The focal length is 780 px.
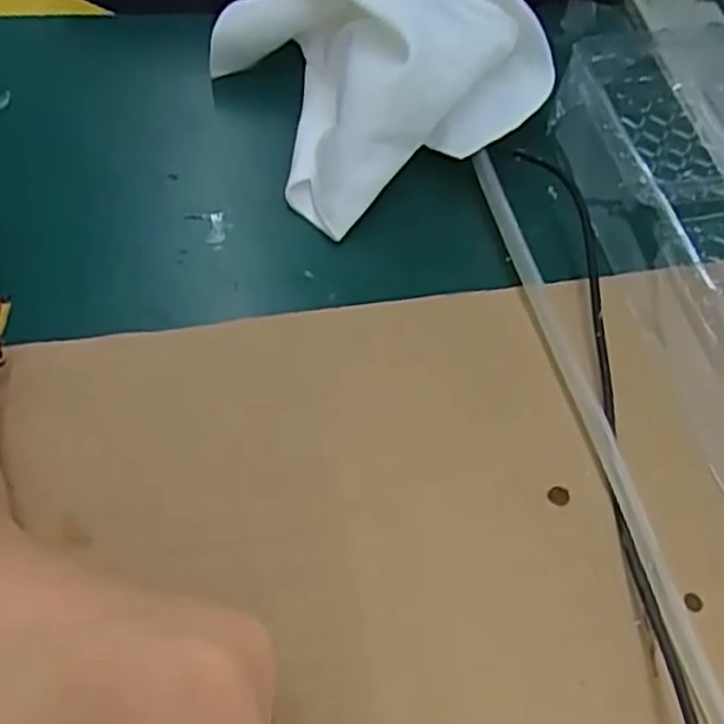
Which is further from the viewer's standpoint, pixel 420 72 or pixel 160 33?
pixel 160 33

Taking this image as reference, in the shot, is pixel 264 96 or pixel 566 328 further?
pixel 264 96

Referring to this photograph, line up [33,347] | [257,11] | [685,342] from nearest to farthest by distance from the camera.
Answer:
[33,347], [685,342], [257,11]

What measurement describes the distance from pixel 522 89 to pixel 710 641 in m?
0.188

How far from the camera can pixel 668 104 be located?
1.021 feet

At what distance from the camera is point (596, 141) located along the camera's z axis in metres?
0.294

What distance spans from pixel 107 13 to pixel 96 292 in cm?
12.3

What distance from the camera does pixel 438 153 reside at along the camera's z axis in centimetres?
27.3

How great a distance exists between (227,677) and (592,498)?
0.418 ft

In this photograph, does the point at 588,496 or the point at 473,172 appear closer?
the point at 588,496

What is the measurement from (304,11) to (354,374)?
146 mm

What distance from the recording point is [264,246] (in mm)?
259

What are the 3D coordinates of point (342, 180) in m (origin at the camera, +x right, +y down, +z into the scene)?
(-0.007, -0.060, 0.256)

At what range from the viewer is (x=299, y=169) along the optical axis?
0.269m

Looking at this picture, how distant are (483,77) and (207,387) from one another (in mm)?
144

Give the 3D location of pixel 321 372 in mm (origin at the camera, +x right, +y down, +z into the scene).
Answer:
(-12, 3, 232)

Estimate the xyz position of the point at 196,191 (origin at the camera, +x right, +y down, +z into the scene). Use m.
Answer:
(-0.057, -0.059, 0.266)

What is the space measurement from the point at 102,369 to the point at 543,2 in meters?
0.264

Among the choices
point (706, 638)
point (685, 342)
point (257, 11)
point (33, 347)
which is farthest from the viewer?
point (257, 11)

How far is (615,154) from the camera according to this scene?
0.958 feet

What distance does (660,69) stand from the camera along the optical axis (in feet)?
1.044

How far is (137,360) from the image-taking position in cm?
23.2

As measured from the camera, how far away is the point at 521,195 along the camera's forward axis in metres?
0.278
